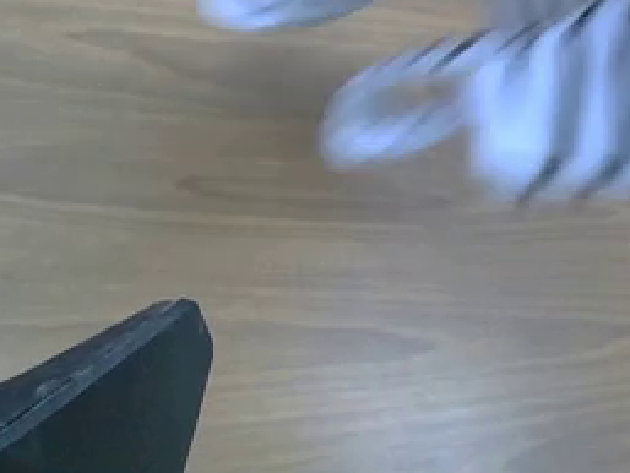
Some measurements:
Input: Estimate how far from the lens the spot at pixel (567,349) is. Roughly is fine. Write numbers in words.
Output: Fifty-two centimetres
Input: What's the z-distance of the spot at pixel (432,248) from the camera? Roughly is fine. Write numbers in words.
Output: Fifty-one centimetres
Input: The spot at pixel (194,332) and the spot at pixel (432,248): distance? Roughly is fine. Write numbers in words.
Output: Thirty-seven centimetres
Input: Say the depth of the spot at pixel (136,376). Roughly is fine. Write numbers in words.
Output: Thirteen centimetres
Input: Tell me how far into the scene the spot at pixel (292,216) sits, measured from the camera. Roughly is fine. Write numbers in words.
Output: Forty-nine centimetres
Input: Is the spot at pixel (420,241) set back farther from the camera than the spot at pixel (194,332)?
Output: Yes
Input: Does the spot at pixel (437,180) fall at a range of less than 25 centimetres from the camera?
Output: No
